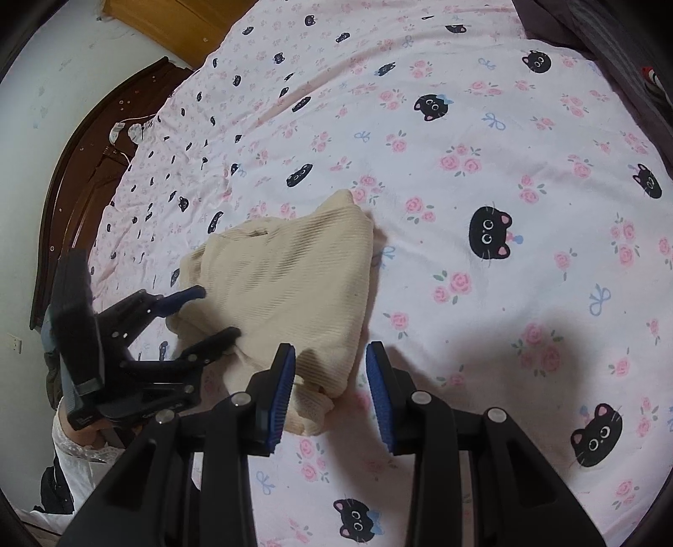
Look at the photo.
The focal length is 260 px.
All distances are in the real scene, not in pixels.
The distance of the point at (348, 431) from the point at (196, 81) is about 91 centimeters.
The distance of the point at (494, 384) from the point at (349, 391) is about 8 centimeters.
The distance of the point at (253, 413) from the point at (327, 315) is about 8 centimeters.
